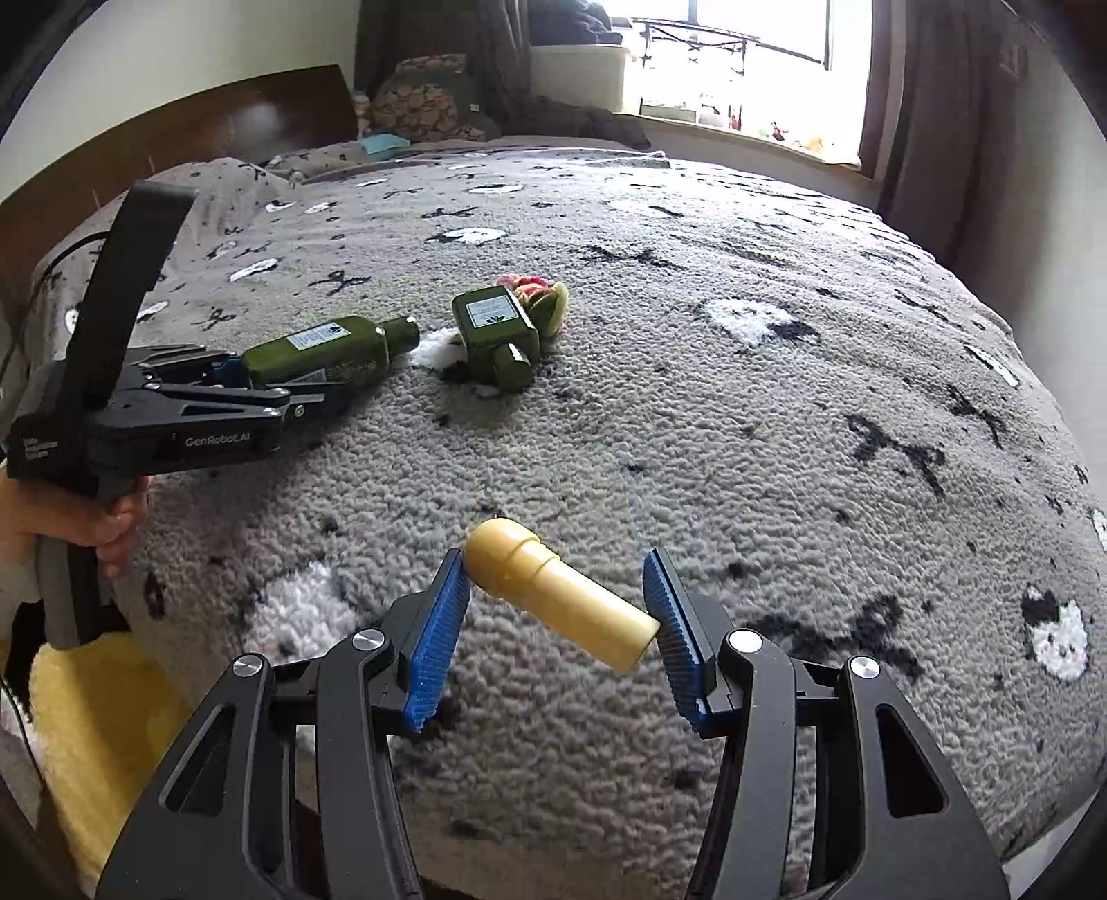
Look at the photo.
Q1. Estimate the yellow tube's real width, not how big it looks in the image. Roughly is fine.
A1. around 16 millimeters

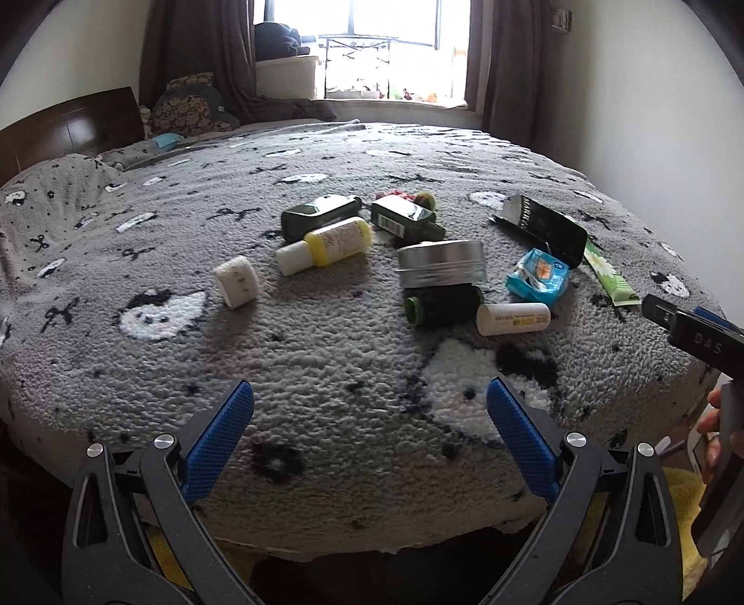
Q2. Estimate the dark jar's real width, not how big it looks in the image. Roughly is fine.
A2. around 27 millimeters

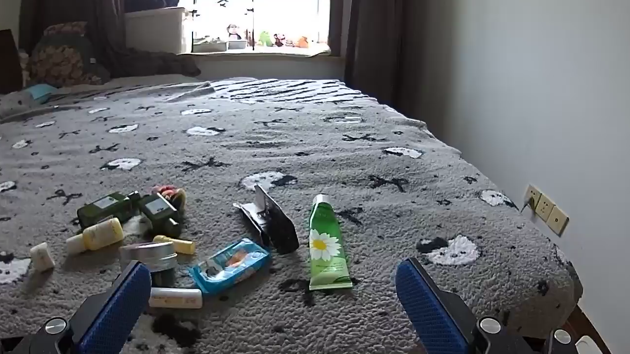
Q3. Estimate the green tube's real width, not how big it looks in the image. Roughly is fine.
A3. around 44 millimeters

